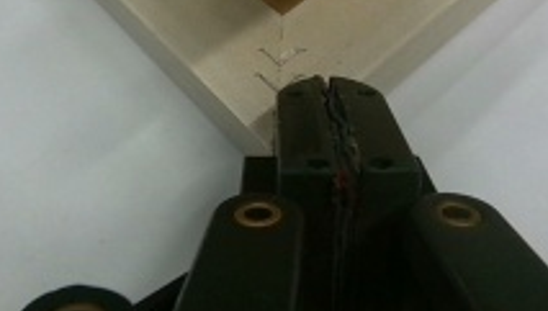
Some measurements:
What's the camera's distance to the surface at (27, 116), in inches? Approx. 5.2 inches
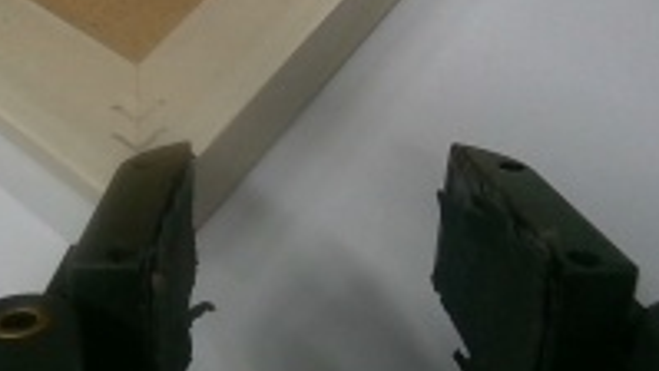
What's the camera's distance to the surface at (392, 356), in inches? Approx. 4.8 inches
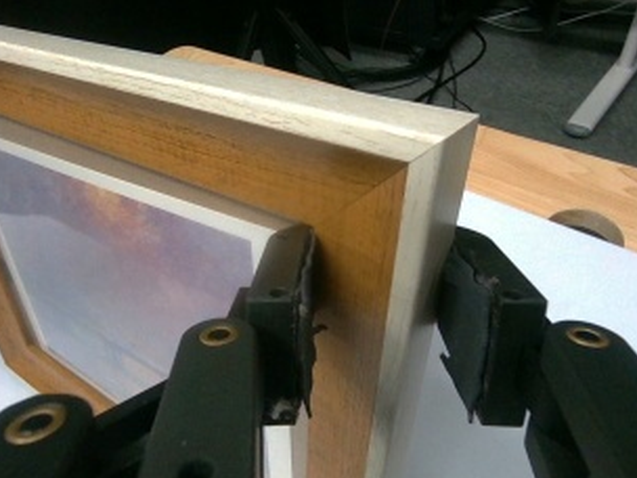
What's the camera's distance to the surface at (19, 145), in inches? Approx. 6.8 inches
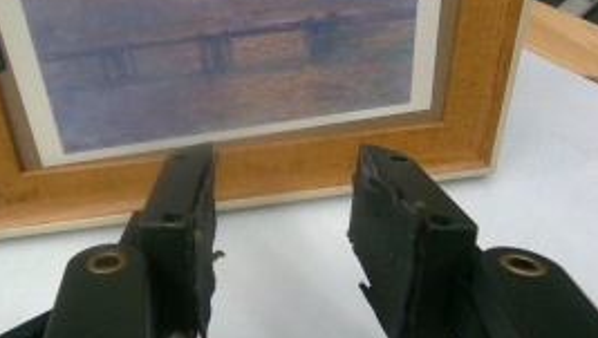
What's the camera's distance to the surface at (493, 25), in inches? Approx. 8.5 inches
